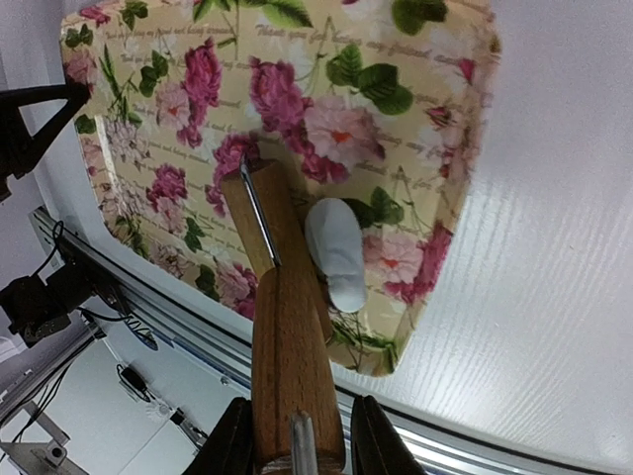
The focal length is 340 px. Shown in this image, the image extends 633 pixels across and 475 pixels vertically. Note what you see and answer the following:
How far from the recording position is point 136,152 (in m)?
0.225

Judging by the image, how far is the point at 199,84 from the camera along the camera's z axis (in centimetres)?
16.2

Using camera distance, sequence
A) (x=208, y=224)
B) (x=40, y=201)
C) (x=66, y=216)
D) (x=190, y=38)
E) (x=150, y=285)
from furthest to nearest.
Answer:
(x=40, y=201)
(x=66, y=216)
(x=150, y=285)
(x=208, y=224)
(x=190, y=38)

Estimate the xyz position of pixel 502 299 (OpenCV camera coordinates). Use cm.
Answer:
(9.2, 2.9, 14.3)

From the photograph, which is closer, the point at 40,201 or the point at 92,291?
the point at 92,291

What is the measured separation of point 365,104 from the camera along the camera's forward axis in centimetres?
12.8

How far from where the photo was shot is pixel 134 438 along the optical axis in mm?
1315

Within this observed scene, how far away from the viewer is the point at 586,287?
0.116 m

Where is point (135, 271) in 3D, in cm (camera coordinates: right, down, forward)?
(-20.5, 3.9, 36.5)

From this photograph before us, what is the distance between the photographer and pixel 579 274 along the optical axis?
0.378 ft

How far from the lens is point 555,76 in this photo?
0.281ft

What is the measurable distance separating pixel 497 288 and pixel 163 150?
212mm

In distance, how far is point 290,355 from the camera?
10.4cm

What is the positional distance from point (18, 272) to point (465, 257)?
724 millimetres

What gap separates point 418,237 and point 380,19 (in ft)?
0.306

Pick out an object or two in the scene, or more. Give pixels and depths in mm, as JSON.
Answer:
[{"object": "flowered tray", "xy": [158, 109], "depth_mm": 188}, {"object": "dough", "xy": [336, 252], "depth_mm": 158}, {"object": "rolling pin", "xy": [282, 297], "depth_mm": 129}]

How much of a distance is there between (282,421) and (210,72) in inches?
6.21

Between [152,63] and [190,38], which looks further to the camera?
[152,63]
